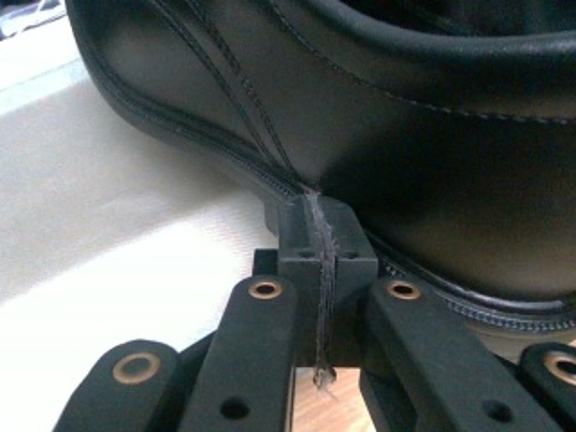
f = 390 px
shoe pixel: (452, 135)
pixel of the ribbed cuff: No ribbed cuff in view
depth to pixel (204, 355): 2.6 inches
